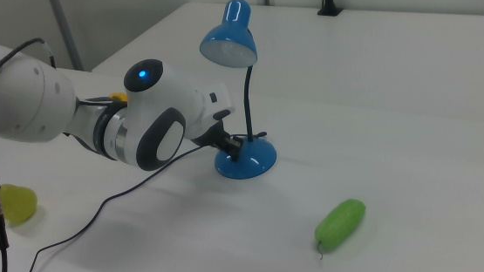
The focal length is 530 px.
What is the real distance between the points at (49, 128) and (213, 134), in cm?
37.9
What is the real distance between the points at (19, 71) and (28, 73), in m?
0.01
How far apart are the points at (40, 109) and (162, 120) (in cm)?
23.9
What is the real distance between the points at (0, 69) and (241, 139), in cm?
52.6
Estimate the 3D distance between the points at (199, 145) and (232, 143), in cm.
6.7
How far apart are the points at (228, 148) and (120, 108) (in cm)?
27.8
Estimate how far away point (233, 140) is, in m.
1.05
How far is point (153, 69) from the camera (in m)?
0.85
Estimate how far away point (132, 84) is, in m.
0.85
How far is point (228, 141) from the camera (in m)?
1.05
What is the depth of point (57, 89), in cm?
66.9
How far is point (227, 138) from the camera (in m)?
1.05
